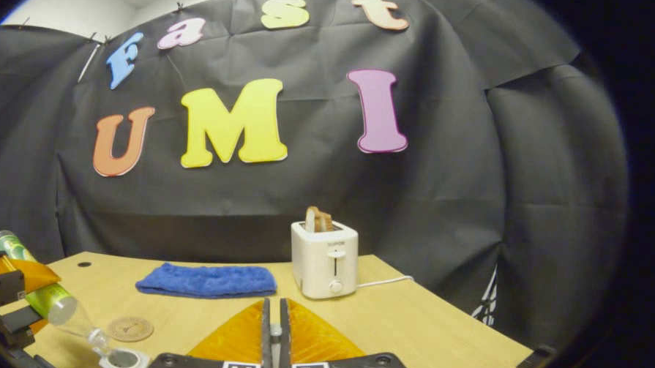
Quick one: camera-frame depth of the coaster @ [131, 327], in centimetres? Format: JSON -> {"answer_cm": 22.6}
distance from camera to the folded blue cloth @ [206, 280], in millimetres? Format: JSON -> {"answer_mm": 474}
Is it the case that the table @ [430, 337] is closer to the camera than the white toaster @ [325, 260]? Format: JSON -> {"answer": true}
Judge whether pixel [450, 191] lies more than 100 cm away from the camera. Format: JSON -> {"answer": false}
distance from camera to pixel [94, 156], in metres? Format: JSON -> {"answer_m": 0.580}
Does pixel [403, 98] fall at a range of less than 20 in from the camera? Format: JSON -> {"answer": false}
